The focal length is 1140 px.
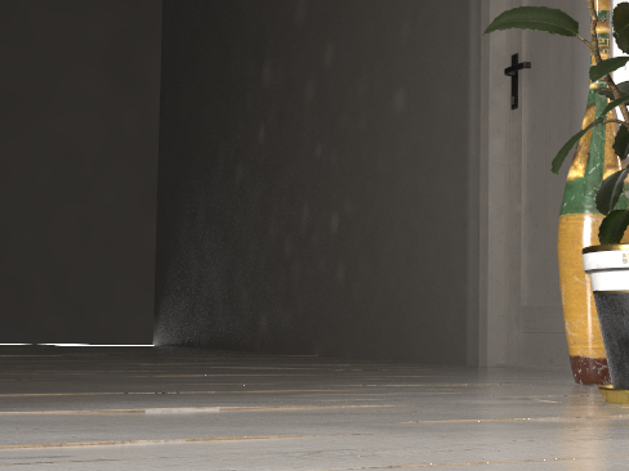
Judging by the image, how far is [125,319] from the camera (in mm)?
8237

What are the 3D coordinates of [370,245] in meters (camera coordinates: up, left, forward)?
(-0.04, -0.25, 5.06)

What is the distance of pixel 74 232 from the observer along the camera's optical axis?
8.14 m

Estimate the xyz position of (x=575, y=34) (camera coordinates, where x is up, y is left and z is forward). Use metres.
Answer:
(0.40, -0.51, 2.22)

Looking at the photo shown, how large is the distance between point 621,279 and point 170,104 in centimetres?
637

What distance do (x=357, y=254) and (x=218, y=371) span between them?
1.81 meters

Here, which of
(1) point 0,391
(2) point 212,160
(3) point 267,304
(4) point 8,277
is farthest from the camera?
(4) point 8,277

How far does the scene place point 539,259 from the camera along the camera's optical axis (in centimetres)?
406

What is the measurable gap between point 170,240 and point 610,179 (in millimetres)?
5883

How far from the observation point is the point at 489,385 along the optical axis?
9.10 ft

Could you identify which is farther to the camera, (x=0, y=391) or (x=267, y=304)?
(x=267, y=304)

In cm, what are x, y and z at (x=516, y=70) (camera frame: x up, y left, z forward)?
(61, -74, 414)

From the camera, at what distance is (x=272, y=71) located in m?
6.30

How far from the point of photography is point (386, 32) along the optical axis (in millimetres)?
5020

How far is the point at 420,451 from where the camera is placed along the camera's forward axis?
4.09 feet

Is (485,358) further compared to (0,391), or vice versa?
(485,358)

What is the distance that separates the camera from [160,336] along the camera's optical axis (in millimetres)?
8109

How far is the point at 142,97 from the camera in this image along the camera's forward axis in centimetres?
840

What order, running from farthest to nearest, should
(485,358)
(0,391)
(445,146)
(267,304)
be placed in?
(267,304)
(445,146)
(485,358)
(0,391)

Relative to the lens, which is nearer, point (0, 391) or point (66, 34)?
point (0, 391)

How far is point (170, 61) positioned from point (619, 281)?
6.48 m

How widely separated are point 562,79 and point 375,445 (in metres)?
2.90

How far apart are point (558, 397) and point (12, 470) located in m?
1.44
